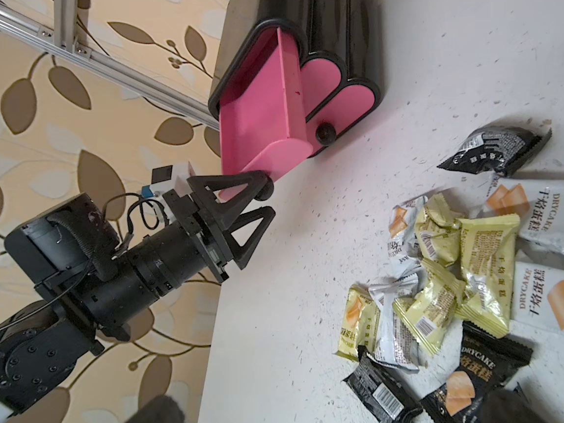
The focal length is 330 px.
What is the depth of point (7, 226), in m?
0.61
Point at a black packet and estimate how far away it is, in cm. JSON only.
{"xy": [378, 389], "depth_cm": 31.3}
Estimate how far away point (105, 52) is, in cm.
72.9
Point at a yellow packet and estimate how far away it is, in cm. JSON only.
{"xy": [490, 234], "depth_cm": 26.1}
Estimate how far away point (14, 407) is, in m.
0.27
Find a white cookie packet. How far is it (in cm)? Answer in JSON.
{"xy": [551, 203], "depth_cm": 24.4}
